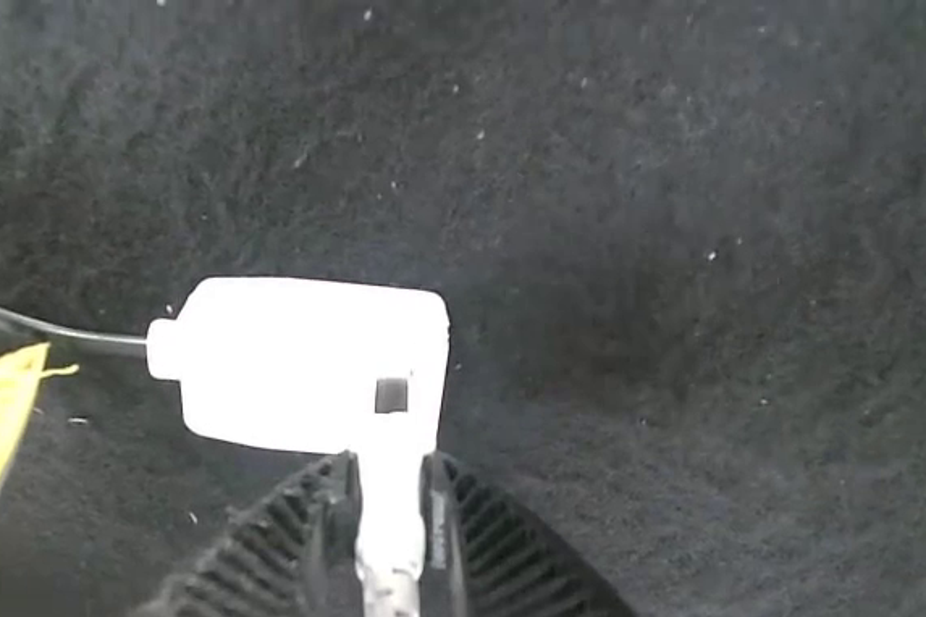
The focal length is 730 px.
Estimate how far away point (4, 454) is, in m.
0.125
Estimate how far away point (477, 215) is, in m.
0.131
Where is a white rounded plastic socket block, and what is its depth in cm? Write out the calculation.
Pixel: (277, 362)
Edges: (148, 352), (444, 377)
Size in the image = √((444 - 148)² + (377 - 352)²) = 297 px
Physical size ≈ 5.8 cm
Depth = focal length × physical size / size in the image = 730 × 5.8 / 297 = 14.3 cm
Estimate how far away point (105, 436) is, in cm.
16.5
